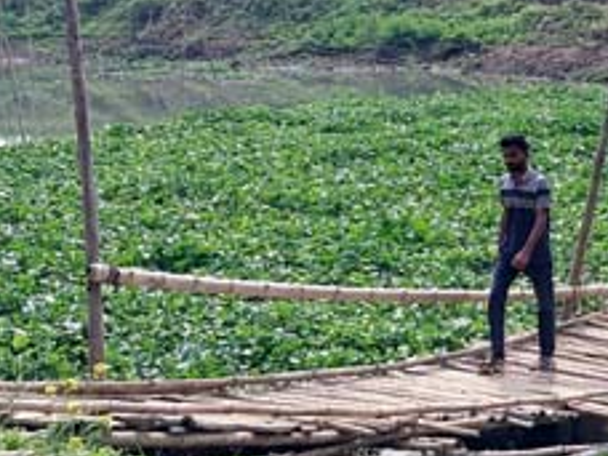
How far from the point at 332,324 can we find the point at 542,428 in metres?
3.59

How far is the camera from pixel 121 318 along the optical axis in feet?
41.8

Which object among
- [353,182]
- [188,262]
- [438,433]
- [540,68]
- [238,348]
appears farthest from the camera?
[540,68]

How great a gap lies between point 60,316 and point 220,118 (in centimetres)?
1473

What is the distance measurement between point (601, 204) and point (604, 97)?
1252cm

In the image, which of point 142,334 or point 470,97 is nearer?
point 142,334

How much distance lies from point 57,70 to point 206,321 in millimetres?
40076

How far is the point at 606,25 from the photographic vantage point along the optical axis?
40.3 meters

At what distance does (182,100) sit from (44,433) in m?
33.6

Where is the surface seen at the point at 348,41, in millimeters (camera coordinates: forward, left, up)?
(48706, -1418, 6063)

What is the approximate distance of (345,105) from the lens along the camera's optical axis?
29261 millimetres

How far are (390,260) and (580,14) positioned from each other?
29.3 meters

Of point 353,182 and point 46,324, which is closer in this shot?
point 46,324

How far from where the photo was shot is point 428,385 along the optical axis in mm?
9147

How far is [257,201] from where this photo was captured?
59.3 ft

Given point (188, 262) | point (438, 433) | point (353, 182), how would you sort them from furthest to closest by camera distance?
point (353, 182), point (188, 262), point (438, 433)

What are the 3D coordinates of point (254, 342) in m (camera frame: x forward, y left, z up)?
(11.85, 0.36, -0.88)

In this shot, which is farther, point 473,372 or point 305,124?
point 305,124

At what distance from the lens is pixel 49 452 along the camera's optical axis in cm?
667

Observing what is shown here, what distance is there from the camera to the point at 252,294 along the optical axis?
9901mm

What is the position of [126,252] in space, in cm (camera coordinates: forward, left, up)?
(1544, 174, -23)

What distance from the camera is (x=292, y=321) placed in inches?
486

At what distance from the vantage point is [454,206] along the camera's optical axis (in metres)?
17.2
